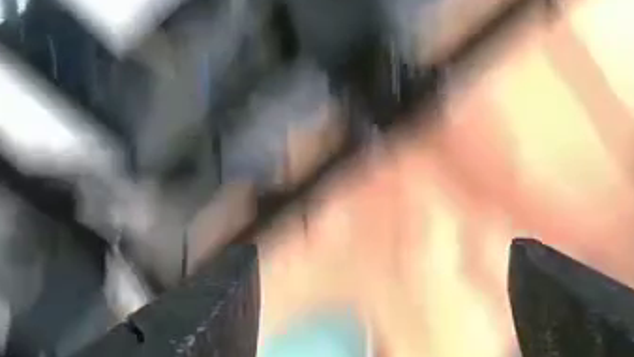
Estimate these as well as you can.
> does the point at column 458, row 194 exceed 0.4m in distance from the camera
yes
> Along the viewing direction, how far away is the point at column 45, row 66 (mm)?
3439mm
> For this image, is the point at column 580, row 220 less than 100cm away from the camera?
yes
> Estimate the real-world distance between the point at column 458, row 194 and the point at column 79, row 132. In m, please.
3.364m
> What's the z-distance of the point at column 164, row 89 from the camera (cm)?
143.9cm
